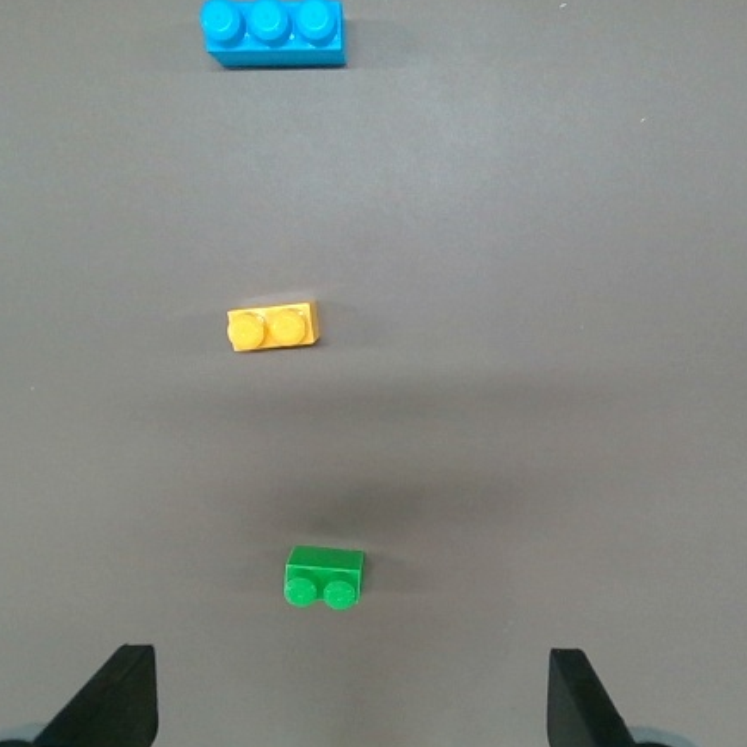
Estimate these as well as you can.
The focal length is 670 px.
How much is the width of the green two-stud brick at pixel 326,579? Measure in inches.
2.6 inches.
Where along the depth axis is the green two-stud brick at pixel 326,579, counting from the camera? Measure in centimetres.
55.1 centimetres.
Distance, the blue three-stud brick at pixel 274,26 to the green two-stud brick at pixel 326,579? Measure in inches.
16.1 inches.
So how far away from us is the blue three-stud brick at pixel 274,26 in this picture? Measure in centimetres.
43.6 centimetres.
